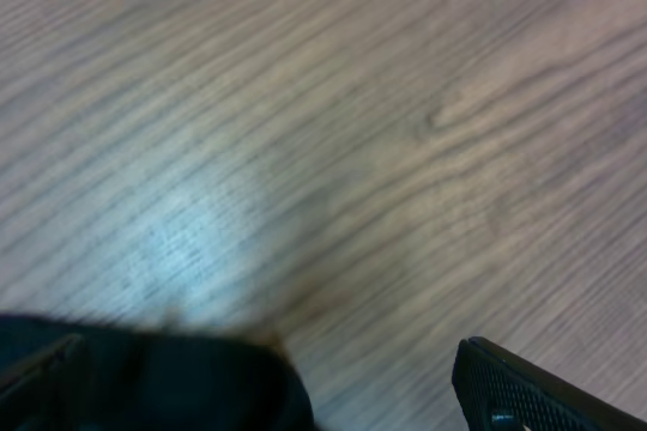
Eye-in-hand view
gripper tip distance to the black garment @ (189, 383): 72 mm.
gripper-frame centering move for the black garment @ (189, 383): 33 mm left, 52 mm down.
